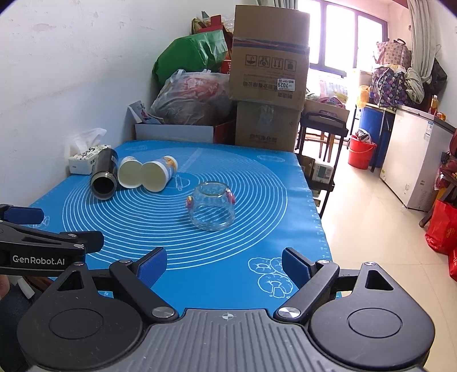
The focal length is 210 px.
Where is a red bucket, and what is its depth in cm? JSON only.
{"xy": [360, 151], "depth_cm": 197.9}
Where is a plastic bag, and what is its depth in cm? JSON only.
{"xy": [189, 98], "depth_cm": 80.9}
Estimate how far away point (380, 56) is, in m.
1.704
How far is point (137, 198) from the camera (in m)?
0.443
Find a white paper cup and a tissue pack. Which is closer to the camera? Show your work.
White paper cup: pixel (157, 172), depth ≈ 44.6 cm
Tissue pack: pixel (81, 163), depth ≈ 51.7 cm
Compare the depths: 44.6 < 51.7
Closer: white paper cup
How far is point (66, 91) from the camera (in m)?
0.445
